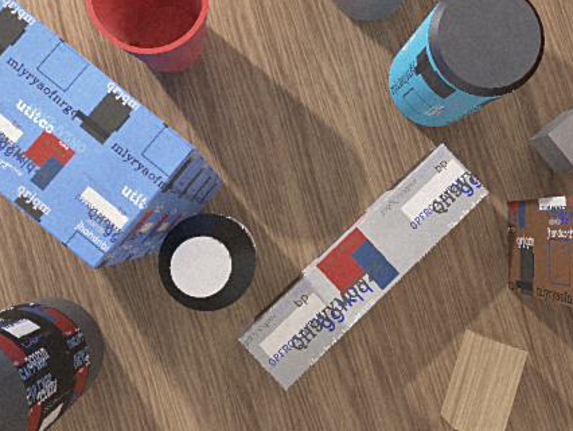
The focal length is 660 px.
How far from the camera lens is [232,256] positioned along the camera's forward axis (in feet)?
1.161

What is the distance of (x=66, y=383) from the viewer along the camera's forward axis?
0.378m

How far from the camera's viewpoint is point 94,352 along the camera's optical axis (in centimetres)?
44.2

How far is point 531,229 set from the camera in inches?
17.17

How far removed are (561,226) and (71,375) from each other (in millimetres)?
301

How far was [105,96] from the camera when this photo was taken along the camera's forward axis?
10.16 inches

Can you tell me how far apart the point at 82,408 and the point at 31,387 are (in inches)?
5.98

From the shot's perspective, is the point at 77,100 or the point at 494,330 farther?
the point at 494,330

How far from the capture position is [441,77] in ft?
1.191

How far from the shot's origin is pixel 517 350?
0.444 meters

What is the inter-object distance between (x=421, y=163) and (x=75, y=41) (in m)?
0.259

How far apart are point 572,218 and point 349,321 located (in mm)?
153

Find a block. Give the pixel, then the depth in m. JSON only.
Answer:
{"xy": [483, 385], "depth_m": 0.443}

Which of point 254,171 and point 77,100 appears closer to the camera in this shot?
point 77,100

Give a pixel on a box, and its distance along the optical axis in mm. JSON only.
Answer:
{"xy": [22, 101], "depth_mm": 257}

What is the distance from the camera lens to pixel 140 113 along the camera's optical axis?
0.259 meters

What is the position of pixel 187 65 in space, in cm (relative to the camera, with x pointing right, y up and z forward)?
(-7.0, 10.6, 46.3)

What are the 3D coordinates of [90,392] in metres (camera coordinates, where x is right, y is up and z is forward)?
(-0.135, -0.122, 0.466)
